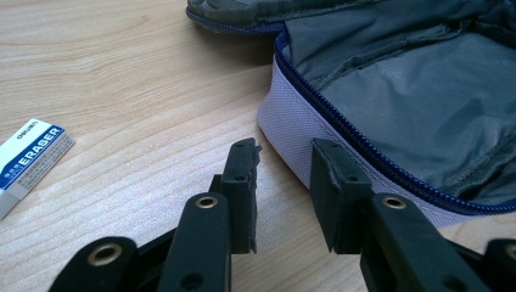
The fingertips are 1.8 centimetres off the table.
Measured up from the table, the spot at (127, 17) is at 0.0 centimetres.
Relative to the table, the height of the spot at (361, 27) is 2.6 centimetres.
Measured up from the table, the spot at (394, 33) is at 1.7 centimetres.
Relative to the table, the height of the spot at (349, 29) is 2.7 centimetres.
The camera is 11.5 centimetres above the table.
